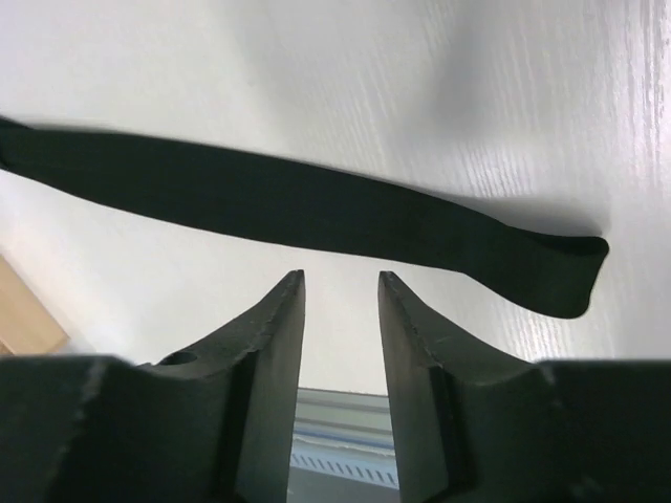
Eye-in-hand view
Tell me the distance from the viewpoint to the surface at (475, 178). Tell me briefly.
The surface at (475, 178) has a depth from the camera of 0.221 m.
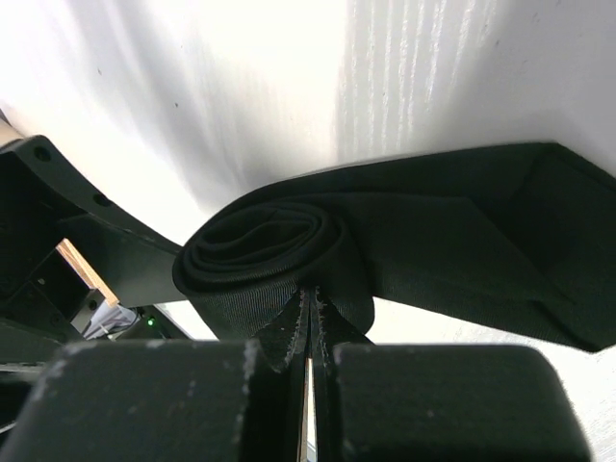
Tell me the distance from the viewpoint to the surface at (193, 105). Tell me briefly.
The surface at (193, 105) has a depth from the camera of 0.209 m.
